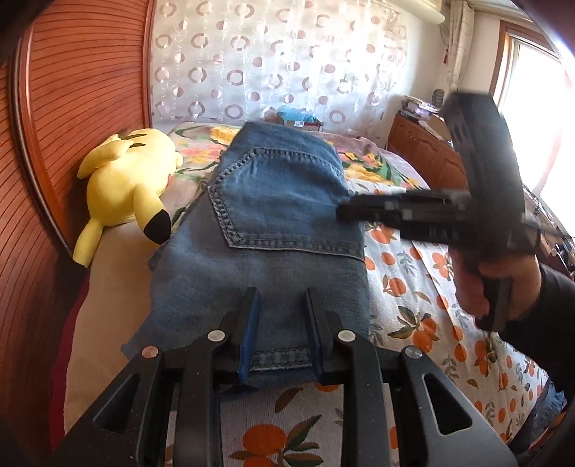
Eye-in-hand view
- For this image, determine the depth of the spot at pixel <118, 351>. Use mm. Answer in a sentence.
- In this image, the depth of the spot at pixel <118, 351> is roughly 268 mm.
- I'd like the distance from the camera to the spot at pixel <359, 352>. Use mm. Answer in a sentence.
- Measured from the camera, the spot at pixel <359, 352> is 66 mm away.
- Need depth of the spot at pixel <195, 164> from the camera. Use mm. Answer in a sentence.
- The distance between the lens and the spot at pixel <195, 164> is 688 mm.
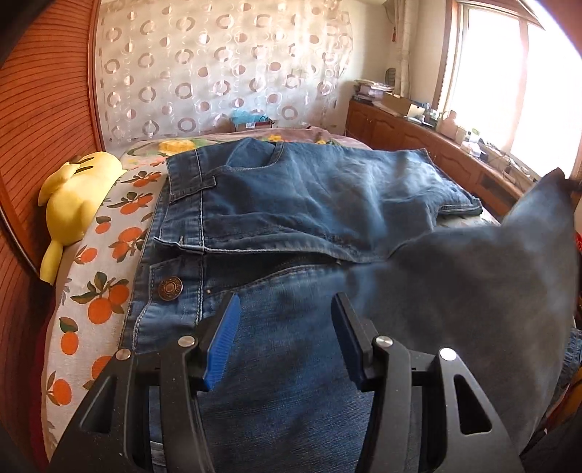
- For this image, determine the depth of the spot at pixel <404, 246>. Use mm. Answer in a sentence.
- In this image, the depth of the spot at pixel <404, 246> is roughly 168 mm.
- I'd like the distance from the camera to the spot at pixel <162, 175>. Use mm. Answer in a sentence.
- Measured from the camera, the spot at pixel <162, 175> is 270 mm away.
- Need depth of the spot at pixel <304, 67> from the camera. Use mm. Answer in a sentence.
- The distance between the lens and the spot at pixel <304, 67> is 1512 mm.
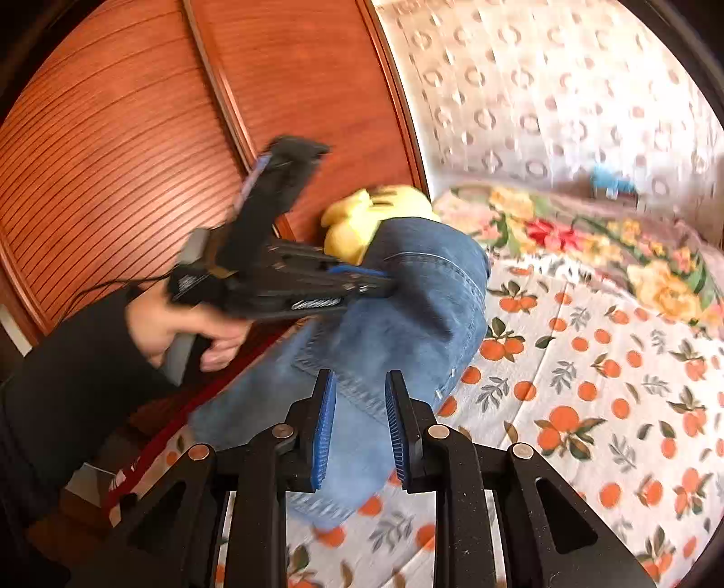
- For this image, determine the depth of the spot at pixel <311, 120>. Use mm. Answer in a sentence.
- In this image, the depth of the spot at pixel <311, 120> is roughly 707 mm.
- I'd like the distance from the camera to the spot at pixel <440, 483>. Use mm. Answer in a sentence.
- Measured from the camera, the spot at pixel <440, 483> is 65 mm away.
- Need depth of the spot at pixel <277, 454> from the camera. Use mm. Answer in a sentence.
- The distance between the lens and the spot at pixel <277, 454> is 71 mm.
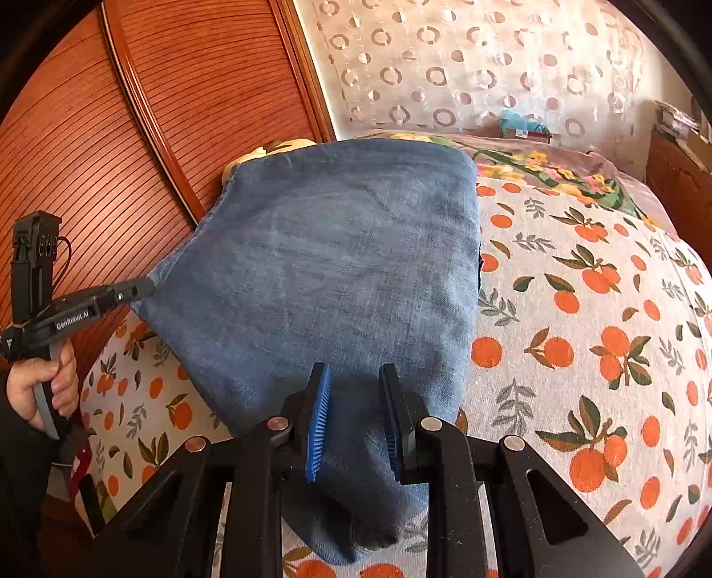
- For this image, determine the depth of the spot at pixel <541, 419>. Use mm. Answer in a sentence.
- In this image, the depth of the spot at pixel <541, 419> is roughly 127 mm.
- I'd like the distance from the camera to the spot at pixel <173, 169>. Use mm. Answer in a sentence.
- Measured from the camera, the spot at pixel <173, 169> is 589 mm away.
- Need depth of the spot at pixel <376, 206> from the camera. Use mm. Answer in a sentence.
- The distance between the lens and the spot at pixel <376, 206> is 233 mm.
